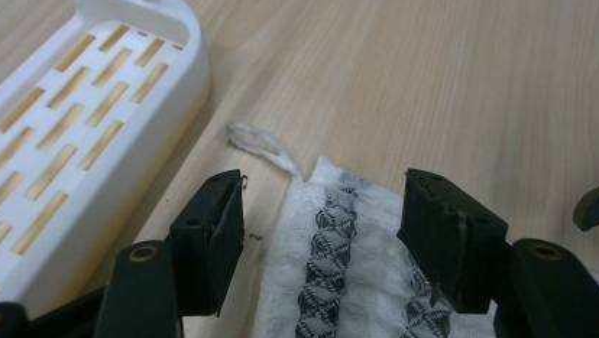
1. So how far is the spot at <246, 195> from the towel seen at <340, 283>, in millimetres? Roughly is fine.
48
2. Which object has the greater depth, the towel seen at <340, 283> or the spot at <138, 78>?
spot at <138, 78>
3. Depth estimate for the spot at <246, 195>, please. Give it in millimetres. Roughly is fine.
123
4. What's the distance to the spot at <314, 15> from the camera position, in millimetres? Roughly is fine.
166
